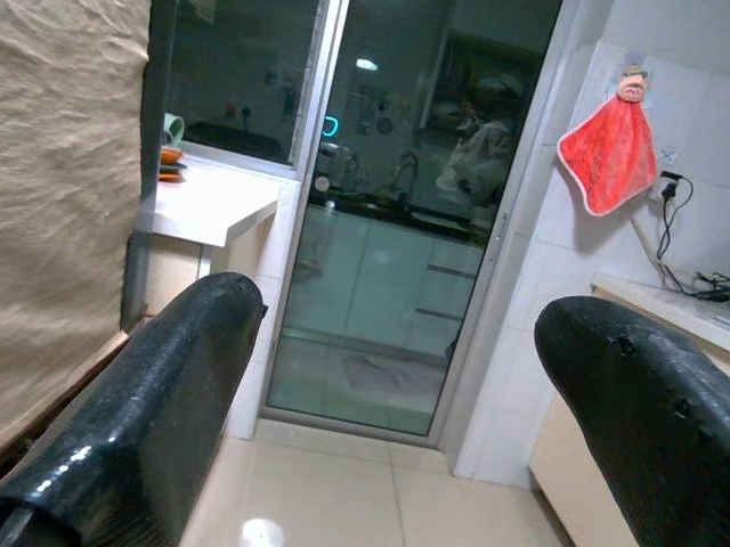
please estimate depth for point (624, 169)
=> 109.8 centimetres.
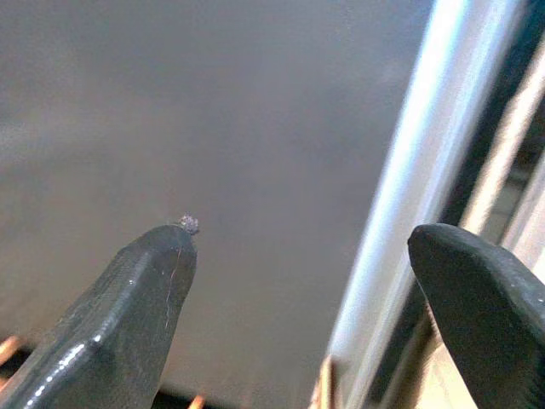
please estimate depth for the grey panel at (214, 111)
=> 21.7 centimetres.
